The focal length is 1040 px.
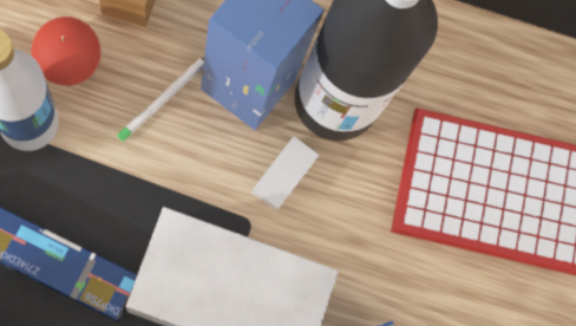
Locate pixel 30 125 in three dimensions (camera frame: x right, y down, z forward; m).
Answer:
(-0.237, -0.034, 0.938)

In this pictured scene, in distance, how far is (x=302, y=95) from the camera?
3.324 ft

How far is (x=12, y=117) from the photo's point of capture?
89.8 cm

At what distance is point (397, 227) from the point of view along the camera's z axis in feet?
3.40

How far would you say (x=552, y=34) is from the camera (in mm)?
1115

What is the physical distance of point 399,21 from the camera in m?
0.80

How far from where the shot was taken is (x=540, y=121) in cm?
109.2

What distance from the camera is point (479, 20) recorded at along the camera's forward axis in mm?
1109

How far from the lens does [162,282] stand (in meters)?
0.94

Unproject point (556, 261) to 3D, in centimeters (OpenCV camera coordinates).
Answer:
(26.3, 9.7, 104.7)

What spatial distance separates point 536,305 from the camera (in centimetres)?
104.9

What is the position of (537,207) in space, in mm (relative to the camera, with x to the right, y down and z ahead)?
(247, 44, 1054)
